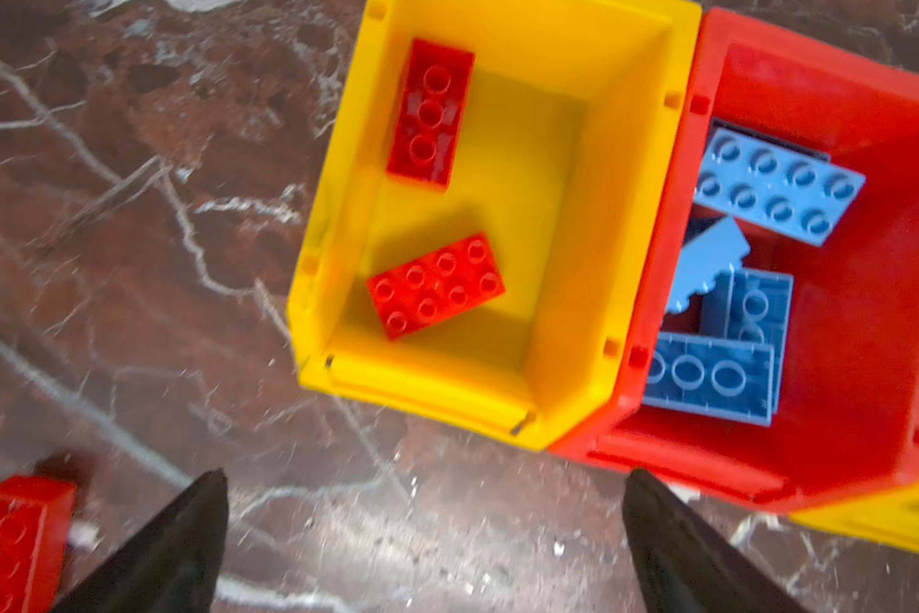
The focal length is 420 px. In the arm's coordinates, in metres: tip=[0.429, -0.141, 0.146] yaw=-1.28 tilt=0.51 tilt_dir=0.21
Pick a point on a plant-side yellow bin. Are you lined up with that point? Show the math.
Plant-side yellow bin: at (582, 44)
Going straight down, the gripper lands at: (411, 389)
Offset right in the image ≈ 0.074 m
Offset up in the image ≈ 0.138 m
Image right, in the arm's axes = (cos(yaw), sin(yaw)) = (cos(-1.28), sin(-1.28)) = (0.287, -0.958)
Image up, in the arm's axes = (-sin(yaw), cos(yaw)) = (0.958, 0.287)
Move = offset right · image right + offset up · image up = 0.074 · (0.287, -0.958) + 0.138 · (0.958, 0.287) = (0.153, -0.031) m
Goal = tip + move = (0.429, -0.141) + (0.153, -0.031) = (0.582, -0.172) m
Length of the move = √(0.153² + (-0.031)²) = 0.156 m
Lined up (within 0.02 m)? 0.156 ≥ 0.02, so no
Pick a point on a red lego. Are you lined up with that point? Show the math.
Red lego: at (449, 281)
Going straight down, the gripper lands at: (411, 389)
Offset right in the image ≈ 0.020 m
Offset up in the image ≈ 0.044 m
Image right, in the arm's axes = (cos(yaw), sin(yaw)) = (cos(-1.28), sin(-1.28)) = (0.287, -0.958)
Image up, in the arm's axes = (-sin(yaw), cos(yaw)) = (0.958, 0.287)
Move = offset right · image right + offset up · image up = 0.020 · (0.287, -0.958) + 0.044 · (0.958, 0.287) = (0.048, -0.007) m
Goal = tip + move = (0.429, -0.141) + (0.048, -0.007) = (0.477, -0.148) m
Length of the move = √(0.048² + (-0.007)²) = 0.049 m
Lined up (within 0.02 m)? 0.049 ≥ 0.02, so no
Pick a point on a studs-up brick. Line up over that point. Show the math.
Studs-up brick: at (761, 182)
Going straight down, the gripper lands at: (411, 389)
Offset right in the image ≈ 0.161 m
Offset up in the image ≈ 0.085 m
Image right, in the arm's axes = (cos(yaw), sin(yaw)) = (cos(-1.28), sin(-1.28)) = (0.287, -0.958)
Image up, in the arm's axes = (-sin(yaw), cos(yaw)) = (0.958, 0.287)
Move = offset right · image right + offset up · image up = 0.161 · (0.287, -0.958) + 0.085 · (0.958, 0.287) = (0.128, -0.130) m
Goal = tip + move = (0.429, -0.141) + (0.128, -0.130) = (0.557, -0.271) m
Length of the move = √(0.128² + (-0.130)²) = 0.182 m
Lined up already (within 0.02 m)? 0.182 ≥ 0.02, so no
